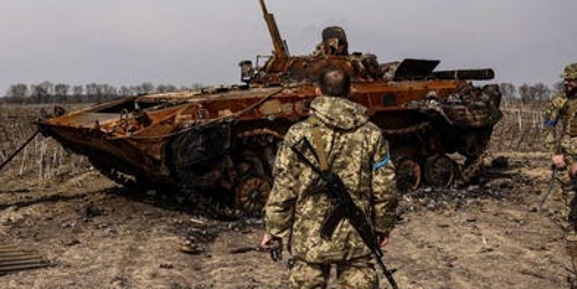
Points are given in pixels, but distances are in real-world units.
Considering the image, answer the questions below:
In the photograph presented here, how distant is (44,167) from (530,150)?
1248cm

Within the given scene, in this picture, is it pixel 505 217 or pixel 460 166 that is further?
pixel 460 166

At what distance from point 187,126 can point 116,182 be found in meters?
2.80

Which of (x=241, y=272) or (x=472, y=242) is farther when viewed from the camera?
(x=472, y=242)

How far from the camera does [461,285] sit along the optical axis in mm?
5940

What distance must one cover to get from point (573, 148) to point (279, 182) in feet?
8.56

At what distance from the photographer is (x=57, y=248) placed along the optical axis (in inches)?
269

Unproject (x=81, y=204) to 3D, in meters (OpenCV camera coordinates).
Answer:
(-3.06, 0.89, 9.21)

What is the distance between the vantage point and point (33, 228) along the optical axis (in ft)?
25.4

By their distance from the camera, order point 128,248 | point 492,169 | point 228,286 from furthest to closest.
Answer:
point 492,169 > point 128,248 > point 228,286

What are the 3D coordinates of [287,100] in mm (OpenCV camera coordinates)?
(-32, -608, 8840)

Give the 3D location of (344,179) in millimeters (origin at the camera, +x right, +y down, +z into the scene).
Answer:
(315, 203, 3734)

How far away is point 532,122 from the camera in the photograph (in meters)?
28.3

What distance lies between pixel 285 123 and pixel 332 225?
17.6ft

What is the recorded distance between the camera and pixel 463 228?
8268mm

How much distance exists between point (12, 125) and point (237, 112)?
21118mm

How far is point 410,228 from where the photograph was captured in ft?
27.2

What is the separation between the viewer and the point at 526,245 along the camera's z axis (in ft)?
24.0

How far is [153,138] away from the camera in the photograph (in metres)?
7.83

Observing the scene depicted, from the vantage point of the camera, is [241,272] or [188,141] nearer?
[241,272]

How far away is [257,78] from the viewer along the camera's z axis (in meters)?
10.9

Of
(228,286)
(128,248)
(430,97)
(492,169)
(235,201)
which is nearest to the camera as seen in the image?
(228,286)

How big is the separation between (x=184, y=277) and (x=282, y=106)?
3.37m
